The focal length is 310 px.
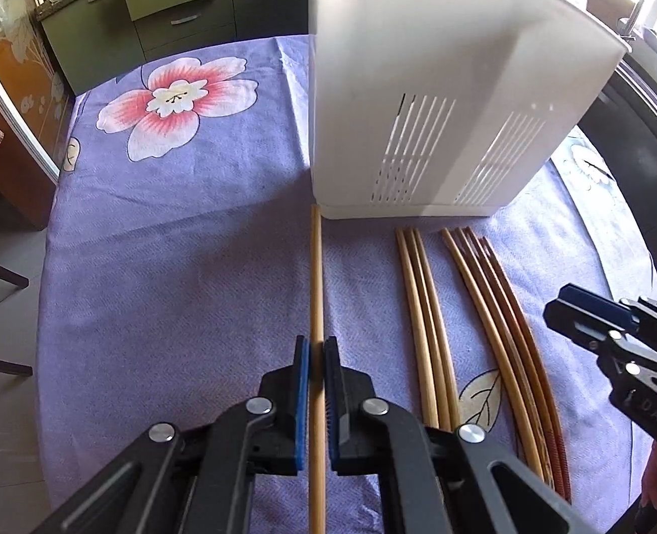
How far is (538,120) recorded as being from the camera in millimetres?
110

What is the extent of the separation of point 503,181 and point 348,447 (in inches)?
6.49

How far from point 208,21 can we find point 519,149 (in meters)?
1.582

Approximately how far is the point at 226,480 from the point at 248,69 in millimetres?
328

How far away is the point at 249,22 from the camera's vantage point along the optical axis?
3.795 ft

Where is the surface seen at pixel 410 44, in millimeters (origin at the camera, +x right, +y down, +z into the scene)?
(28, -74, 81)

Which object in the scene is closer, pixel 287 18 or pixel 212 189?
pixel 212 189

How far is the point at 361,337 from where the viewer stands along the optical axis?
16.1cm

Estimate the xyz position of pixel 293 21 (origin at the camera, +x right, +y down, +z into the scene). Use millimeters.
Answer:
(-169, -1306, 1257)

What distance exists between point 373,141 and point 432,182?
4.9 cm

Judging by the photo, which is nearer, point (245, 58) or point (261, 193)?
point (261, 193)

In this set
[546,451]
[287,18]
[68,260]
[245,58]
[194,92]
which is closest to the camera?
[546,451]

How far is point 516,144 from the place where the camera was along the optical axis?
0.419 feet

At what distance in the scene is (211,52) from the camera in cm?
27.9

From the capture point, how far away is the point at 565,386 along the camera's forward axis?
0.154 metres

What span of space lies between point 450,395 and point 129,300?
192 mm

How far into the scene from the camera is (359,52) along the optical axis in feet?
0.277

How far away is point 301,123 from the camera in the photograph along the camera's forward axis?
22.6 centimetres

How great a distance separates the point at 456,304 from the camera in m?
0.173

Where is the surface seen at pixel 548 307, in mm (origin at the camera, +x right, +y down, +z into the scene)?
(128, 23, 145)

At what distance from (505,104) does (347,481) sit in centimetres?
19.1

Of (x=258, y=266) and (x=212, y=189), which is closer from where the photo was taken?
(x=258, y=266)

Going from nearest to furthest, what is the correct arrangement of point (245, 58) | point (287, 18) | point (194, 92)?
point (194, 92) < point (245, 58) < point (287, 18)
